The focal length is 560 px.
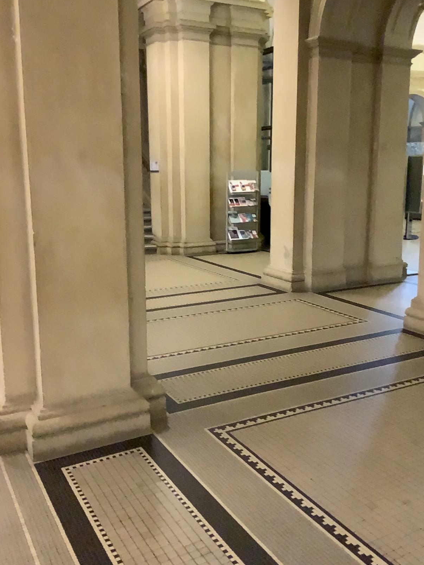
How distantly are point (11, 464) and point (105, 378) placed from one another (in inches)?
27.9

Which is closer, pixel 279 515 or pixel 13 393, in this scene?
pixel 279 515

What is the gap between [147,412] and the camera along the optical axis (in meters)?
3.58

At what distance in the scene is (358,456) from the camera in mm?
3194

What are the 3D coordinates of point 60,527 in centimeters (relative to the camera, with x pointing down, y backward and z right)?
(113, -260, -69)

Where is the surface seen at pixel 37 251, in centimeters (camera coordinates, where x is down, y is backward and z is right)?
(-17, -315, -99)

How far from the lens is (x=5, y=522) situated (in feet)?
8.65

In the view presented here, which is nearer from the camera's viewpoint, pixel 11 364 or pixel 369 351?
pixel 11 364

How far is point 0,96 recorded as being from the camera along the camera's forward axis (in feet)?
10.2

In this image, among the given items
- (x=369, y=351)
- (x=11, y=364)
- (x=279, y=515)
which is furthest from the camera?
(x=369, y=351)

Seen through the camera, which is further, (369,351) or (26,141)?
(369,351)

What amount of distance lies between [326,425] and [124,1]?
9.27ft

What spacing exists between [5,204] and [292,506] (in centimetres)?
227

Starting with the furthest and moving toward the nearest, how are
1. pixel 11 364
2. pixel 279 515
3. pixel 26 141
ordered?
1. pixel 11 364
2. pixel 26 141
3. pixel 279 515

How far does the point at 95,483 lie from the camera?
2959 millimetres

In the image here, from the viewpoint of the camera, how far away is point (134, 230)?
347cm

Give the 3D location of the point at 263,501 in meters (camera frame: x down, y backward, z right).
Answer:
(1.08, -2.79, 0.25)

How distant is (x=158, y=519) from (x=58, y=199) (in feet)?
5.75

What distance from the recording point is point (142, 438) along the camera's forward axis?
3432mm

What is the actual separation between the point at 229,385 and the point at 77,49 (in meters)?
2.55

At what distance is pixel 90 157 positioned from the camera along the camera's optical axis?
3.16 meters

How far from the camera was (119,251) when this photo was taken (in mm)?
3363

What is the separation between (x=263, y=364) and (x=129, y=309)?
158 cm
